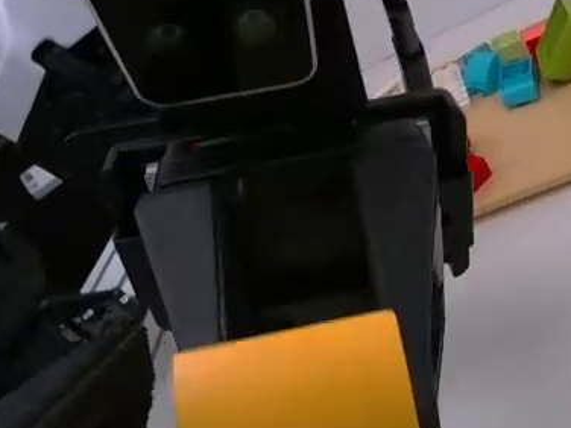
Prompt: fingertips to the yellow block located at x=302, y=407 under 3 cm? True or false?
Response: true

